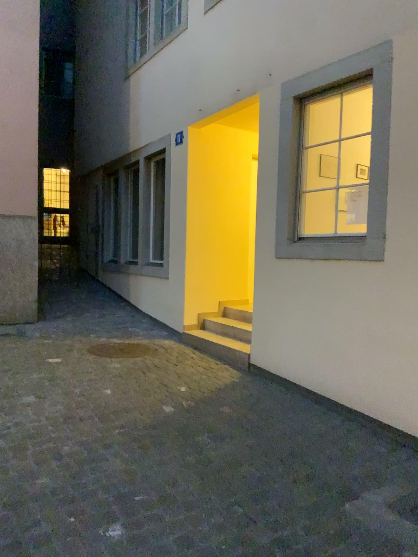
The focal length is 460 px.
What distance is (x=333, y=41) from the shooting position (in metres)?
3.62

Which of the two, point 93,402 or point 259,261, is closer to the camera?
point 93,402

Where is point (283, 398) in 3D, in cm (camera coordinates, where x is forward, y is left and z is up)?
(377, -61, -102)

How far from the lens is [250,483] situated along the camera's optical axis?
251 cm

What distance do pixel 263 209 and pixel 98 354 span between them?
7.08 ft

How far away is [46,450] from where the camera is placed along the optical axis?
2.66 m

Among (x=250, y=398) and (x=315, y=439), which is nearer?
(x=315, y=439)

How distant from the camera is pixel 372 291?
3363mm

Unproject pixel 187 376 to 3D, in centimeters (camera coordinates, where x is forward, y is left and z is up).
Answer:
(417, 19, -94)

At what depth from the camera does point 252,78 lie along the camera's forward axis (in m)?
4.48

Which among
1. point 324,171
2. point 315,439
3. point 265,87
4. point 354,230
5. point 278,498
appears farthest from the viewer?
point 324,171

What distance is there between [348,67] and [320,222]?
4.60ft

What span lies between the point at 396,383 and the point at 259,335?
4.88 feet

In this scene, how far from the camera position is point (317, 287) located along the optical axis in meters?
3.78

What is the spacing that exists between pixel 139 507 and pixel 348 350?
199 cm

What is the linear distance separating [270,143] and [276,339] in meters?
1.77

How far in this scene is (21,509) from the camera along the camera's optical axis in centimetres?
212

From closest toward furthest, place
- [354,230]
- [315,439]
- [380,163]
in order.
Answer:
[315,439]
[380,163]
[354,230]

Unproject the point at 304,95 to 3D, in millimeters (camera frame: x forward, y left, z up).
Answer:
(3941, -822, 1503)

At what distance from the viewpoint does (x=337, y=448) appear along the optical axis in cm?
300

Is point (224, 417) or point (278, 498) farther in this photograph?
point (224, 417)

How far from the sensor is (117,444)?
2809 mm

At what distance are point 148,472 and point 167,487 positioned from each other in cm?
18
